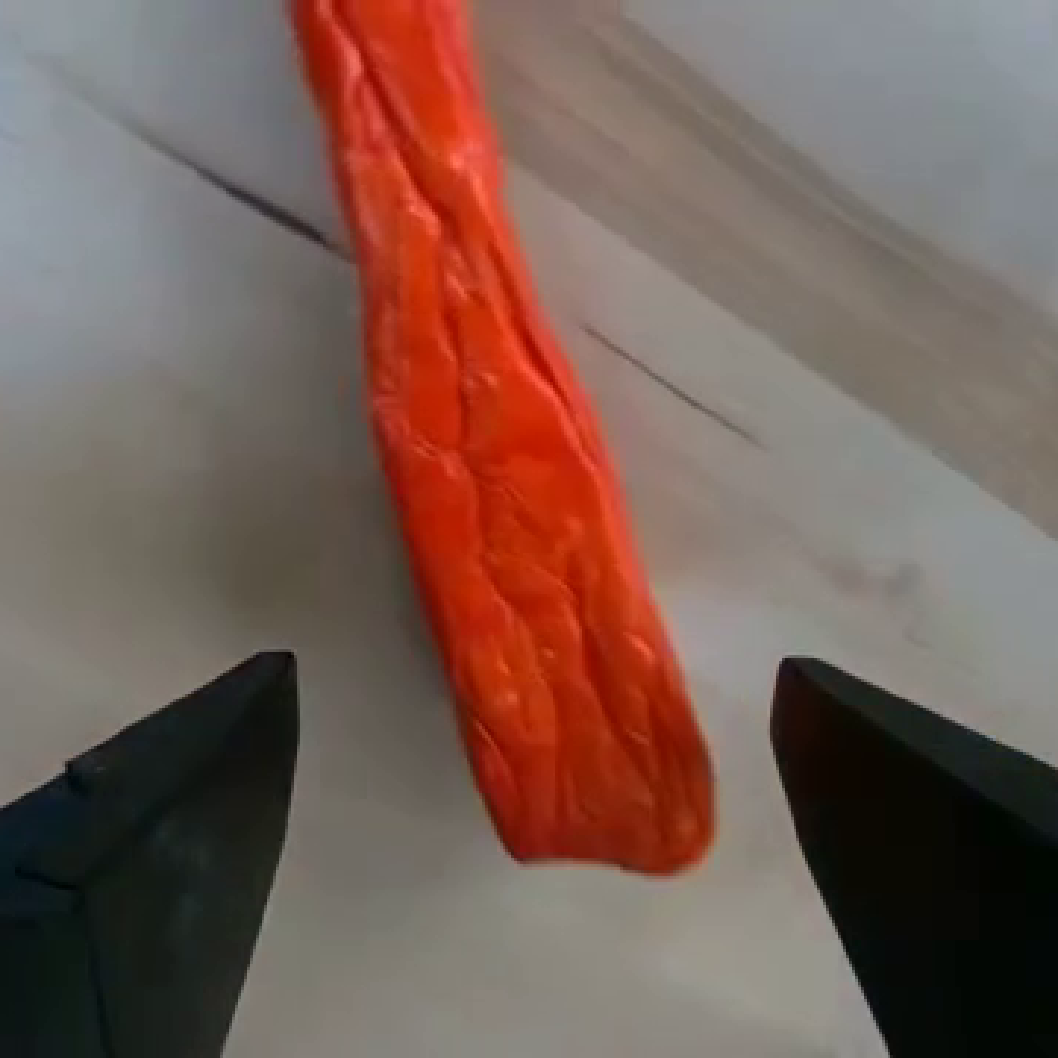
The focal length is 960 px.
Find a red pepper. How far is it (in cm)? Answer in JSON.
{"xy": [506, 504], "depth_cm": 10.2}
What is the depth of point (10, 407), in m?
0.114
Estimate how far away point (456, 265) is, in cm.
9.6
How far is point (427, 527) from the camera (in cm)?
10.2
